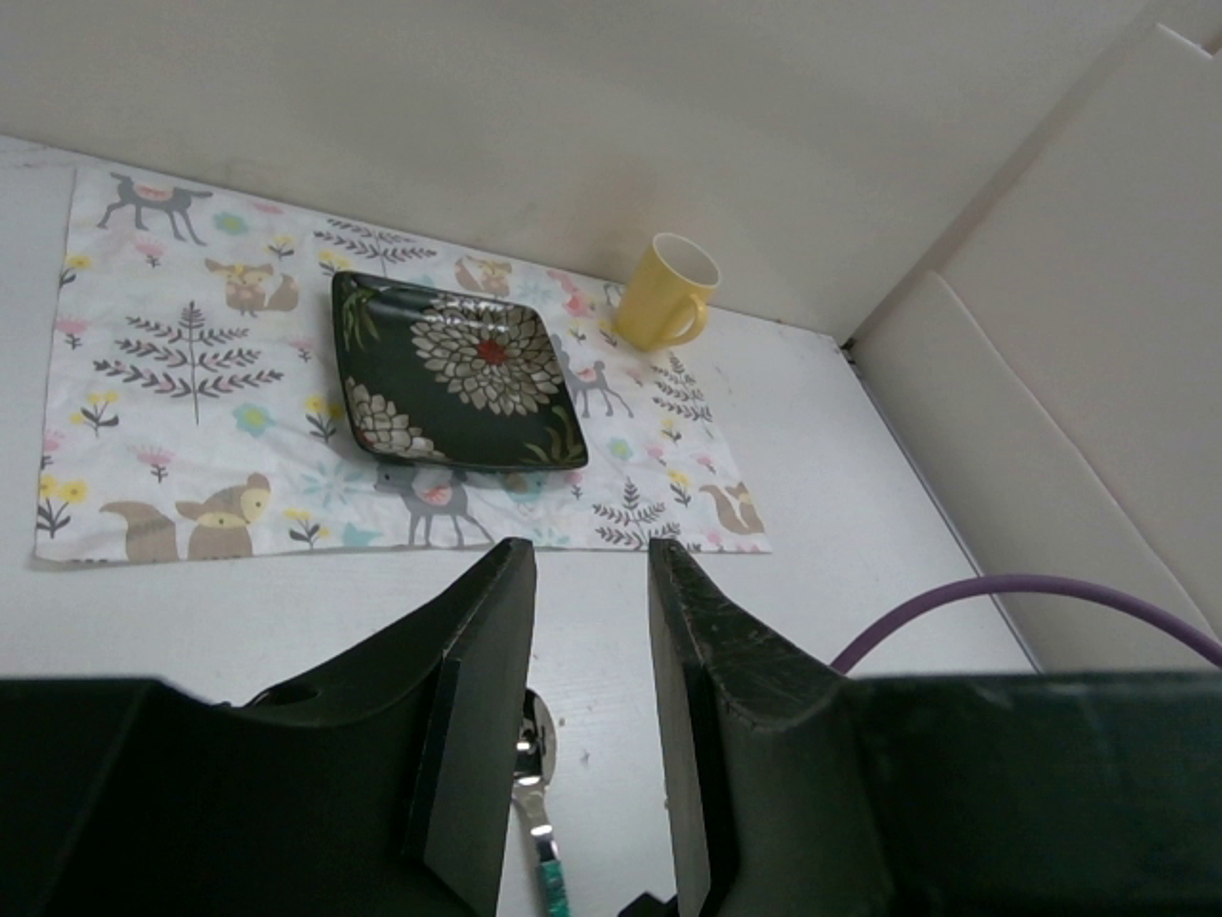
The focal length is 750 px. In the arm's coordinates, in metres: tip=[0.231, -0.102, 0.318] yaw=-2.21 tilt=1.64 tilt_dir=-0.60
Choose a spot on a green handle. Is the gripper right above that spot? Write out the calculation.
Green handle: at (548, 870)
Where the gripper would land: (299, 911)
Gap right in the picture ~ 0.124 m
Gap up in the picture ~ 0.031 m
Picture right, in the arm's axes = (cos(yaw), sin(yaw)) = (cos(-2.21), sin(-2.21)) = (-0.597, -0.803)
Picture up, in the arm's axes = (-sin(yaw), cos(yaw)) = (0.803, -0.597)
Move = gap right * picture right + gap up * picture up = 0.124 * (-0.597, -0.803) + 0.031 * (0.803, -0.597) = (-0.049, -0.118) m
Goal = tip + move = (0.231, -0.102) + (-0.049, -0.118) = (0.182, -0.220) m
Distance to move = sqrt((-0.049)**2 + (-0.118)**2) = 0.128 m
Lined up (within 0.02 m)? 0.128 >= 0.02, so no
